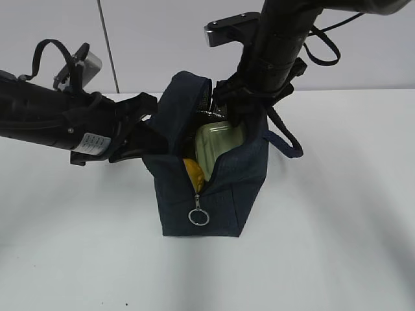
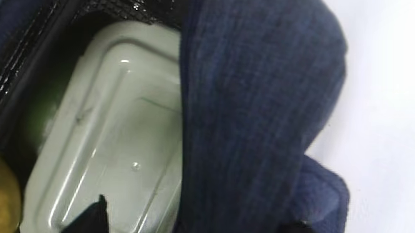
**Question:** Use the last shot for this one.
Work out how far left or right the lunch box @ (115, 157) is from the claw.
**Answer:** 0.034 m to the left

